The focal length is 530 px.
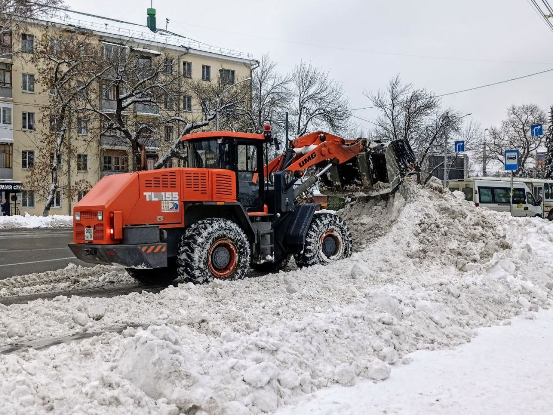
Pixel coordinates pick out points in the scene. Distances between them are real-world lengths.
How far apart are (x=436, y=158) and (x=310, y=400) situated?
42.1 m

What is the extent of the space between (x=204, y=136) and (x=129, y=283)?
2.78 m

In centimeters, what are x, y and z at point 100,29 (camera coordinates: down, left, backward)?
(-1422, 1412, -4216)

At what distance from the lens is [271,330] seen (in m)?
4.86

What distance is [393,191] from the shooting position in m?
11.4

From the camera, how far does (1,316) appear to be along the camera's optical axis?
5.74 meters

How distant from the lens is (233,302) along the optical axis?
639 cm

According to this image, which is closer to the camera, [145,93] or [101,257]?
[101,257]

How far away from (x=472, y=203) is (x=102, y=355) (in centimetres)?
984

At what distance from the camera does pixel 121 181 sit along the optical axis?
771cm

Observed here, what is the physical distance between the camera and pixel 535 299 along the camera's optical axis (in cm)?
732

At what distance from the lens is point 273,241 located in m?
9.30

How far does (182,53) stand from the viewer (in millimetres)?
45844

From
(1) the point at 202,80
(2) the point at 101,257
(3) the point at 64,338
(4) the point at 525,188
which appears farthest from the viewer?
(1) the point at 202,80

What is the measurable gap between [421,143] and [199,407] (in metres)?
38.8

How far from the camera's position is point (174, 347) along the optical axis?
405 cm

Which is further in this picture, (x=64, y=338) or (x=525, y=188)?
(x=525, y=188)

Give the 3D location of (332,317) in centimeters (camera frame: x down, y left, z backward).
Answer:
(112, -58, -540)

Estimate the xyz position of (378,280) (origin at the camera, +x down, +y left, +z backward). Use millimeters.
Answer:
(1106, -1545, -7984)

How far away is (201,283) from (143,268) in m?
1.05

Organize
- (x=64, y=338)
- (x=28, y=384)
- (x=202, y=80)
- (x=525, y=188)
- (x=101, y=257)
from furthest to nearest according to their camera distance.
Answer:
1. (x=202, y=80)
2. (x=525, y=188)
3. (x=101, y=257)
4. (x=64, y=338)
5. (x=28, y=384)

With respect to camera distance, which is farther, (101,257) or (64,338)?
(101,257)

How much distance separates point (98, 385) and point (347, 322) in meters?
2.54
